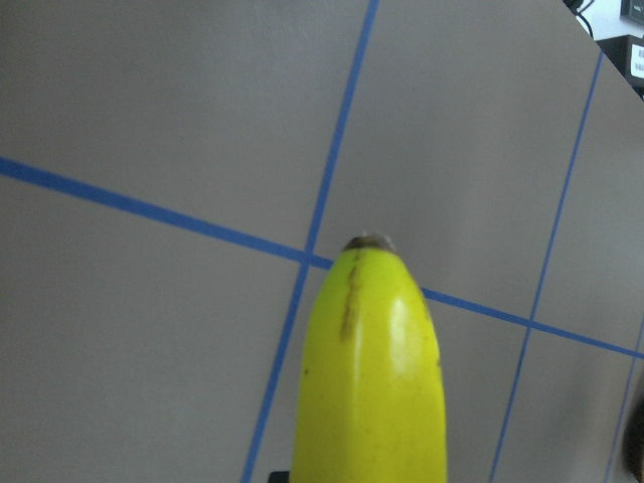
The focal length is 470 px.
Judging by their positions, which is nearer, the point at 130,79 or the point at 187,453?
the point at 130,79

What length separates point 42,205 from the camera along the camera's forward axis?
29.9 cm

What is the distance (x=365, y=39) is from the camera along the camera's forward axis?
0.423 m

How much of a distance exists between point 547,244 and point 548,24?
271 millimetres

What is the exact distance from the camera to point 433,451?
117 mm

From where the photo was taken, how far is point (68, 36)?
0.298m

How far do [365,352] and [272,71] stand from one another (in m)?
0.311

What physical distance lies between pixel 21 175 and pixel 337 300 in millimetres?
257

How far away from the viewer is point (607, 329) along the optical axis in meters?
0.701

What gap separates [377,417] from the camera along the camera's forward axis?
0.369 feet

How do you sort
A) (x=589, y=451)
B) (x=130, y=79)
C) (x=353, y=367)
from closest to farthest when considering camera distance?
(x=353, y=367)
(x=130, y=79)
(x=589, y=451)

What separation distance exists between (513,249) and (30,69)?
51.0cm

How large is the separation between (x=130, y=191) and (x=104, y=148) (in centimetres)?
3.3

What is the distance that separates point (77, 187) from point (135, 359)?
127mm

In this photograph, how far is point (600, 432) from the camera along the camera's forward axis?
708 millimetres

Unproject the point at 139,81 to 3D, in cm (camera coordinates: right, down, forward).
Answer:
(-12.7, -11.3, 32.3)

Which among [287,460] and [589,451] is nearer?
[287,460]

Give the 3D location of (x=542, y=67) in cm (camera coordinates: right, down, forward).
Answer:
(27.0, -21.4, 56.9)

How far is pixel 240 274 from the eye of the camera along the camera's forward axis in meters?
0.376

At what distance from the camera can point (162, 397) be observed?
13.73 inches

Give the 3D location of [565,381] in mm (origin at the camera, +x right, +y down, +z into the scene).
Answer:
(338, 192, 648)

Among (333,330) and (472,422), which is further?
(472,422)

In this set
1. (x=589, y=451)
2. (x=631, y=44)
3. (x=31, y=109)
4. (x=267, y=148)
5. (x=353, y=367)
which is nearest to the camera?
(x=353, y=367)
